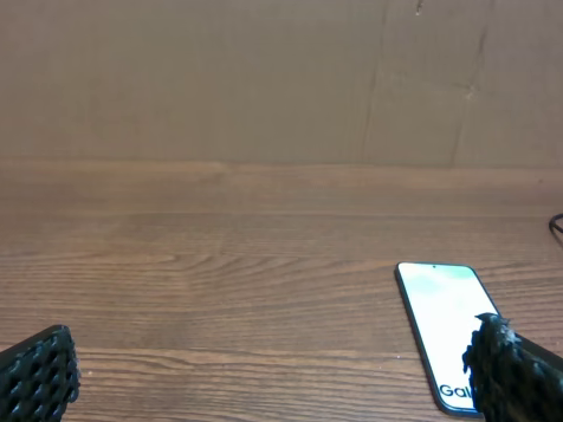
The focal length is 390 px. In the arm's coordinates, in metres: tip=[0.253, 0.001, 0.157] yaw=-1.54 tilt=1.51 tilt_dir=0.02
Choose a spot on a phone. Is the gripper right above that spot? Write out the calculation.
Phone: pixel (445, 296)
Where the gripper would land: below the image
Gap right in the image ≈ 0.172 m
Gap up in the image ≈ 0.194 m
Image right, in the arm's axes = (cos(yaw), sin(yaw)) = (cos(-1.54), sin(-1.54)) = (0.031, -1.000)
Image up, in the arm's axes = (-sin(yaw), cos(yaw)) = (1.000, 0.031)
Move = gap right × image right + gap up × image up = 0.172 × (0.031, -1.000) + 0.194 × (1.000, 0.031) = (0.199, -0.166) m
Goal = tip + move = (0.253, 0.001) + (0.199, -0.166) = (0.452, -0.165) m
Distance to move = √(0.199² + (-0.166)²) = 0.259 m
Lined up (within 0.02 m)? 0.259 ≥ 0.02, so no
